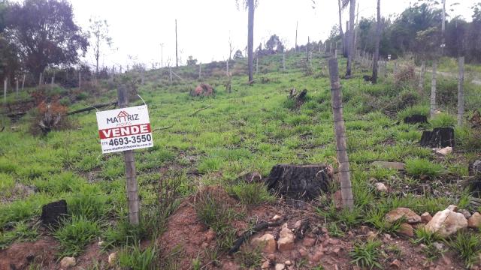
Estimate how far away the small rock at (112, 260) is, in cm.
303.1
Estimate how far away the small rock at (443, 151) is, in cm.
487.9
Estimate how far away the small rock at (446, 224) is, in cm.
290.0
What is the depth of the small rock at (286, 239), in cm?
307.8
